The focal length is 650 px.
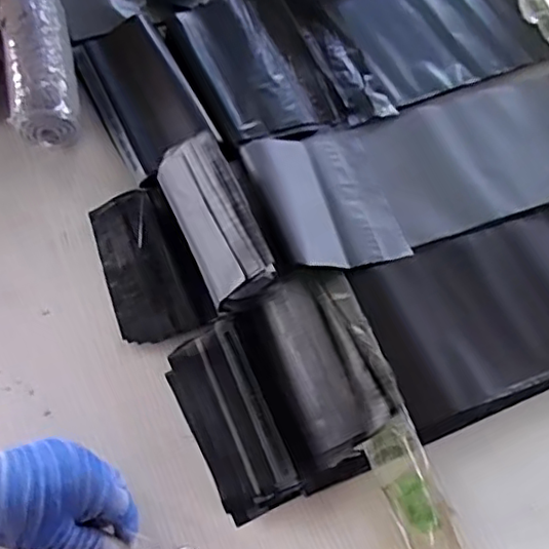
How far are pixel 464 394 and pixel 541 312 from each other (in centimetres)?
10.2

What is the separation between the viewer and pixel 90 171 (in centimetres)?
57.0

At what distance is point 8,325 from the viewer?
528mm

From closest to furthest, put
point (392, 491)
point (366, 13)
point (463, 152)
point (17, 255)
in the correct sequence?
point (392, 491) → point (17, 255) → point (463, 152) → point (366, 13)

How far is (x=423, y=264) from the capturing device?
1.868 feet

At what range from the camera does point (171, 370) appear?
1.727ft

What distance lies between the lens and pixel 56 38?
21.68 inches

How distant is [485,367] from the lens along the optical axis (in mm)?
535

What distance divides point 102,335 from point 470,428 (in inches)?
12.11

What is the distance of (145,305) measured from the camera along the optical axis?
0.54 meters

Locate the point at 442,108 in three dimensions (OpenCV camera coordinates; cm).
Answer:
(15.8, -15.7, 63.5)

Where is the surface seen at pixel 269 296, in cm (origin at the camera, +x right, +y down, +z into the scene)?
(-0.5, 1.8, 51.6)

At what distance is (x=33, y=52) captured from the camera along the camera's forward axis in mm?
537

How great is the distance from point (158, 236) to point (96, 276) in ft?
0.21

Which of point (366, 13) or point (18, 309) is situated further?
point (366, 13)

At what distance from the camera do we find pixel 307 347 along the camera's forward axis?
0.50 meters

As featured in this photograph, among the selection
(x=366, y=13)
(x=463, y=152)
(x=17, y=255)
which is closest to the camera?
(x=17, y=255)

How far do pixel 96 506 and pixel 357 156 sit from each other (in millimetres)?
374

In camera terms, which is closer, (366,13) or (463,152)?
(463,152)

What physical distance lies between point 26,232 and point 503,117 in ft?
1.49

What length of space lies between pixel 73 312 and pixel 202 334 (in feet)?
0.36

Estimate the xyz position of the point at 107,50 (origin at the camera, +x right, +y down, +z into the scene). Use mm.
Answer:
(-156, -206, 602)
